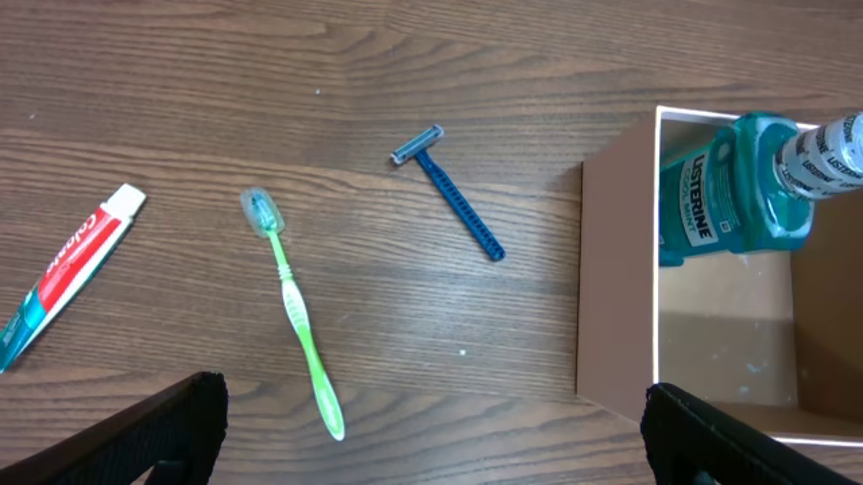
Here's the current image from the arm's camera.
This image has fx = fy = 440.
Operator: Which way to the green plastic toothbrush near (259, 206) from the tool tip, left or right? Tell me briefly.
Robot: Left.
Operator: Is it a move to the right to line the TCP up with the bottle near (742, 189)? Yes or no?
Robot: yes
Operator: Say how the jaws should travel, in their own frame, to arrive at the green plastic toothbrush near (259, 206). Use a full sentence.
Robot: The gripper should go 0.120 m to the left, 0.039 m down and 0.214 m forward.
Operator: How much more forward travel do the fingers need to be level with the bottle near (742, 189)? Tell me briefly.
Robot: Approx. 0.144 m.
